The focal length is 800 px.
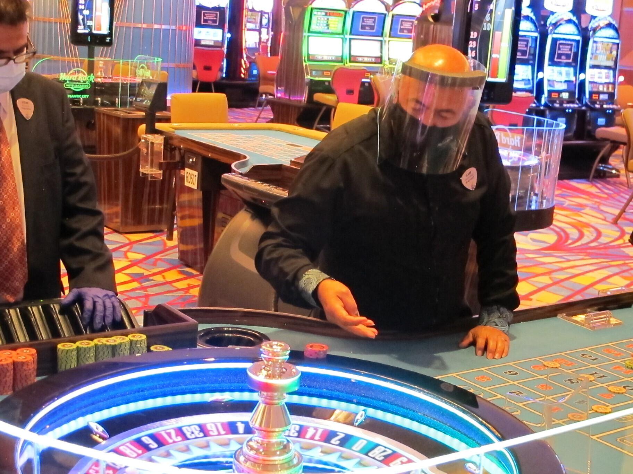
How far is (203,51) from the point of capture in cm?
1226

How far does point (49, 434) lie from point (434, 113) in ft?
3.41

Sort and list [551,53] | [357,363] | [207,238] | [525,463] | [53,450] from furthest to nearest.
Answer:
1. [551,53]
2. [207,238]
3. [357,363]
4. [525,463]
5. [53,450]

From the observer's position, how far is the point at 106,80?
19.2 ft

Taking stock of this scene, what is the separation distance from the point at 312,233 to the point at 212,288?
53.5 inches

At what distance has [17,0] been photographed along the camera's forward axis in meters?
1.54

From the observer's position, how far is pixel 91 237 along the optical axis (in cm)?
182

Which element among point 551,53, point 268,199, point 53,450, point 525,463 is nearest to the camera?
point 53,450

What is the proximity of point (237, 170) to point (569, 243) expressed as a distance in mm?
3242

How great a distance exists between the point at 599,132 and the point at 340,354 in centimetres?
811

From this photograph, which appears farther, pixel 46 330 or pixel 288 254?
pixel 288 254

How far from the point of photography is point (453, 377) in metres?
1.40

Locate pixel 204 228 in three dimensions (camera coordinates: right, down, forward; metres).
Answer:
(-0.67, -0.05, 4.79)

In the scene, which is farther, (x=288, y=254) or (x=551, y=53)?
(x=551, y=53)

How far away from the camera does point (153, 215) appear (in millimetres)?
5609

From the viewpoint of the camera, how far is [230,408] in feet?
3.42

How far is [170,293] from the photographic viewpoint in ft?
13.8

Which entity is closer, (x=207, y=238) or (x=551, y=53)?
(x=207, y=238)

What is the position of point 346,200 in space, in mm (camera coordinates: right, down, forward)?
(68, -84, 1812)

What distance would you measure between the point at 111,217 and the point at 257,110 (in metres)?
8.09

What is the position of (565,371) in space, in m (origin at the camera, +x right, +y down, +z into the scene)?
(0.46, 0.25, 1.46)

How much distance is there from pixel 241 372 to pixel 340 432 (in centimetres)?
16

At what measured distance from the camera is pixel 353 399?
108 cm
